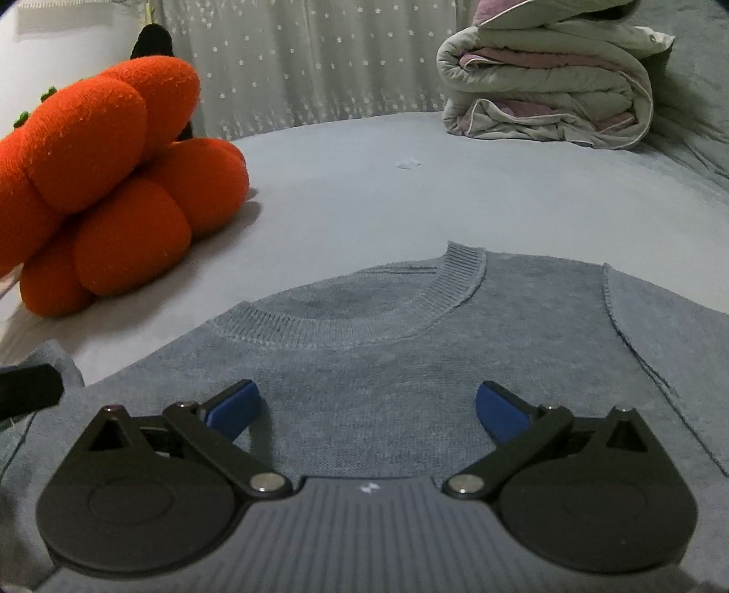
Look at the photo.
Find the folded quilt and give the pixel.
x=551, y=78
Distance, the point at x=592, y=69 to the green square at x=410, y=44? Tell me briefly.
I can't see the green square here.
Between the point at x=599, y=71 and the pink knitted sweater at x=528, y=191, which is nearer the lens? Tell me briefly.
This photo doesn't show any pink knitted sweater.
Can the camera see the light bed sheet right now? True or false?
True
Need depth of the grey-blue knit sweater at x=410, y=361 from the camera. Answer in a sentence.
Relative to the camera, the grey-blue knit sweater at x=410, y=361 sits at a depth of 15.0 centimeters.
